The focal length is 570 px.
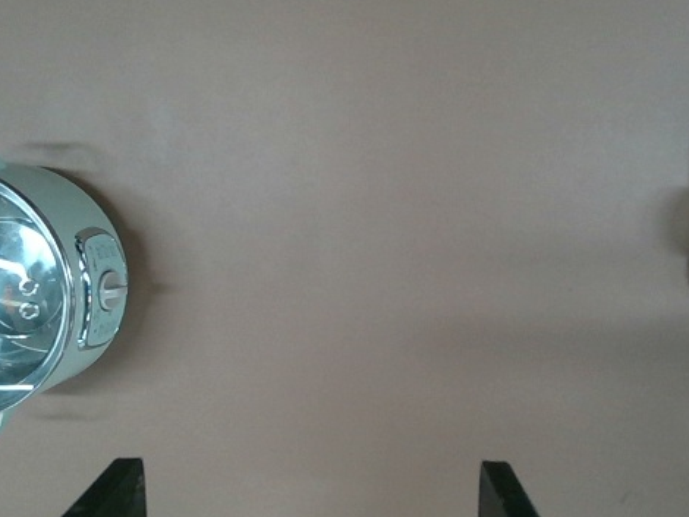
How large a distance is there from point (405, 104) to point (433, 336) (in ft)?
0.85

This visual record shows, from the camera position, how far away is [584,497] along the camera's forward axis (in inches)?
25.73

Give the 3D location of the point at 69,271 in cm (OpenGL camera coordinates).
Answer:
(-25.3, -1.2, -52.3)

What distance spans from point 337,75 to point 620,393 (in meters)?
0.48

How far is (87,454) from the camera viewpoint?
678 mm

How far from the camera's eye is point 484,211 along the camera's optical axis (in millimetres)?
626

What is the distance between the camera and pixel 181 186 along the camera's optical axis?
640 millimetres

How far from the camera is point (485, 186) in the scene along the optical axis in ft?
2.04

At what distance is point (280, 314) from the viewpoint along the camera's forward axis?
649 mm

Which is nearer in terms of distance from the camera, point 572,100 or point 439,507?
point 572,100

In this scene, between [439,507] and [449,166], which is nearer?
[449,166]

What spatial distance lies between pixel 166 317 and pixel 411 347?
284mm

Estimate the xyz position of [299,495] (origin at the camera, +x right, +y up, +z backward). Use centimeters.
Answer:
(-5.4, -28.5, -67.0)

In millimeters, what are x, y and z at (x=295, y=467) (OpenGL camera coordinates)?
(-58, -250, -667)

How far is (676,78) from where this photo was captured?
60.2 centimetres

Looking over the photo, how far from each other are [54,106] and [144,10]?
146 millimetres

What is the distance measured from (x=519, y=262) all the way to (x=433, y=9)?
0.945 feet

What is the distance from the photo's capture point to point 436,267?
2.084 ft

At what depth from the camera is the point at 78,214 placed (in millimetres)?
573

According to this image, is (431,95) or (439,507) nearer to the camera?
(431,95)

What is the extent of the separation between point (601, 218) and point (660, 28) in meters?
0.21
